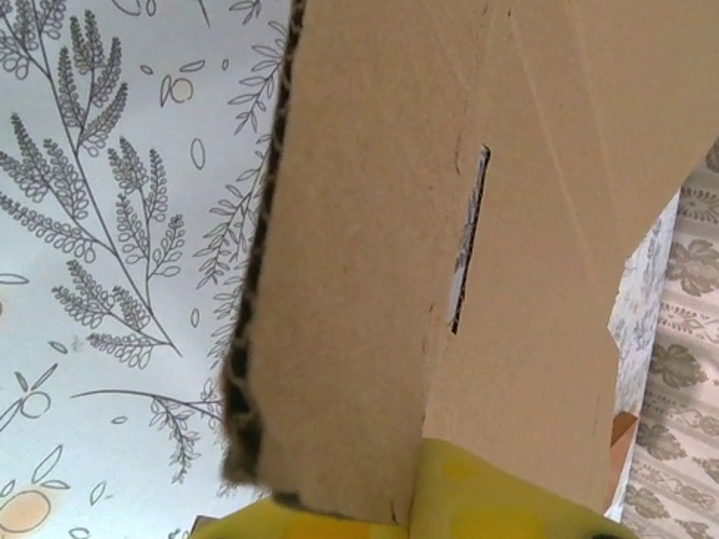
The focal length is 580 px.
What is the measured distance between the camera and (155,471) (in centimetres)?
17.7

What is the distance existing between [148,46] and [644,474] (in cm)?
84.1

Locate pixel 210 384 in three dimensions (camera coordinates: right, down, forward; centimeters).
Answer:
(-4.6, 3.6, 18.2)

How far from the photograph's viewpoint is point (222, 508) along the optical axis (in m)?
0.203

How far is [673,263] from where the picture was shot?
22.19 inches

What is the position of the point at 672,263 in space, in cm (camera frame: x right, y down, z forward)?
(32.0, -0.6, 56.5)

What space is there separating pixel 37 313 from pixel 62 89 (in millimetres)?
51

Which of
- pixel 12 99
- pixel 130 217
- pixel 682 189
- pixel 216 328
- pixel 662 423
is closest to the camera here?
pixel 12 99

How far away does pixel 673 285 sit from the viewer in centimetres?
57.7

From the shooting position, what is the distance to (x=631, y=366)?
0.573 meters

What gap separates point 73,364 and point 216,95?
3.02 inches

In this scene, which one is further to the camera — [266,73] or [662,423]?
[662,423]

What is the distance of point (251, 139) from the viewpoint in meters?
0.163

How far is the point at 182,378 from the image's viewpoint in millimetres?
173

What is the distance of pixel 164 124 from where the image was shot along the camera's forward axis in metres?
0.144

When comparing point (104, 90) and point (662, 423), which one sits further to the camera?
point (662, 423)

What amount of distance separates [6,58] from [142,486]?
0.121 m

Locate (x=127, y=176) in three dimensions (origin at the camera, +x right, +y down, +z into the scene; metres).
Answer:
(-0.056, -0.022, 0.142)

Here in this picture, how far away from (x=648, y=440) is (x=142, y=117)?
773mm

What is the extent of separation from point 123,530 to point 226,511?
3.8 cm

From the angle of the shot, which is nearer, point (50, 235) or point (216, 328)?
point (50, 235)

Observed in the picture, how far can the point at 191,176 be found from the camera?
15.4 cm

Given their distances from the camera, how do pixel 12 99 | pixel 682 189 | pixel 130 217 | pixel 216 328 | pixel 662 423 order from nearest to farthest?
pixel 12 99
pixel 130 217
pixel 216 328
pixel 682 189
pixel 662 423
